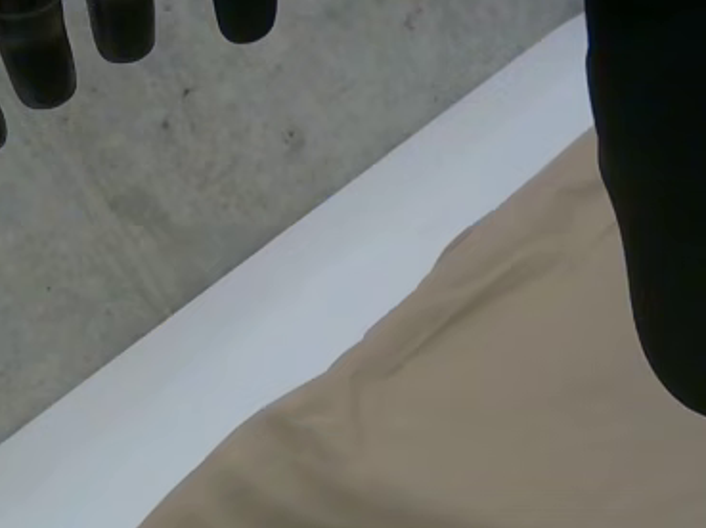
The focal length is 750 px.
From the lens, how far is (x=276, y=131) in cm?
77.7

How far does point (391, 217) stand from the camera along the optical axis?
24.72 inches

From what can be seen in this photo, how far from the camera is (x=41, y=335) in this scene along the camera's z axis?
0.646 metres

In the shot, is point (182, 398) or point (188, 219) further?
point (188, 219)

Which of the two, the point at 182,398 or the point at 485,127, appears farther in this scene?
the point at 485,127

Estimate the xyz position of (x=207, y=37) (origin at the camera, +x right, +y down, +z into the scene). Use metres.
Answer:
(-0.142, -0.219, 0.735)

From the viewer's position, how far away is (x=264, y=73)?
0.770m

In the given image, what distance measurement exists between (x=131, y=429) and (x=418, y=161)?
0.395 m

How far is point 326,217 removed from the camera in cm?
74.2

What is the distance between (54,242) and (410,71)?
0.440 meters

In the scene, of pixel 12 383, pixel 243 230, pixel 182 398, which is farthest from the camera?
pixel 243 230

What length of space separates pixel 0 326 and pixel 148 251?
0.496 feet

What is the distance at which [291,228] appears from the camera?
77.8 cm

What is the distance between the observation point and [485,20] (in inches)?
36.67

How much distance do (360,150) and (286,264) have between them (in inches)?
8.88

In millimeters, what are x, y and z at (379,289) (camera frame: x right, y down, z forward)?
(16, 17, 493)

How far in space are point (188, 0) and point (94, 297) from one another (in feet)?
0.976

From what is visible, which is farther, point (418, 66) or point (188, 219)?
point (418, 66)

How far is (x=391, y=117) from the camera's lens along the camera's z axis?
857 mm

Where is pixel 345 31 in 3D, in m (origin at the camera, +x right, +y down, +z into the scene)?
(-0.011, -0.246, 0.824)

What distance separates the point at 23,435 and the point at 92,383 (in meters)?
0.073

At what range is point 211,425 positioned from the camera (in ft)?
1.427

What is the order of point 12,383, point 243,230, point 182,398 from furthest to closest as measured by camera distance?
point 243,230 > point 12,383 > point 182,398
